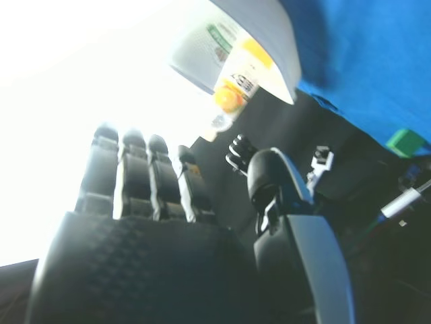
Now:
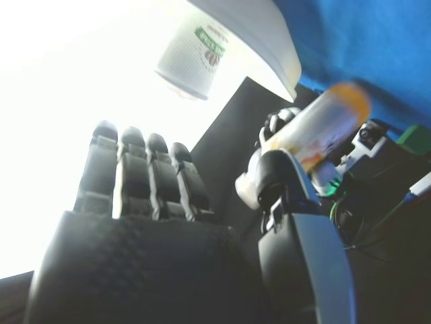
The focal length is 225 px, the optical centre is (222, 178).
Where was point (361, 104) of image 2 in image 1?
moved
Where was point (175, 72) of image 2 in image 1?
[187, 65]
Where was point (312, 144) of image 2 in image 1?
moved
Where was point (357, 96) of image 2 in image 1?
moved
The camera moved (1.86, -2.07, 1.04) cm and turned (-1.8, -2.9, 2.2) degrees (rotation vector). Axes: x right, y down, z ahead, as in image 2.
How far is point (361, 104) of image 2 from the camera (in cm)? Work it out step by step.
Same point in image 1: it moved, so can't triangulate
Estimated depth ~ 26.9 cm
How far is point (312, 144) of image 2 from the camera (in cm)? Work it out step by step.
Same point in image 1: it moved, so can't triangulate
Estimated depth ~ 27.7 cm
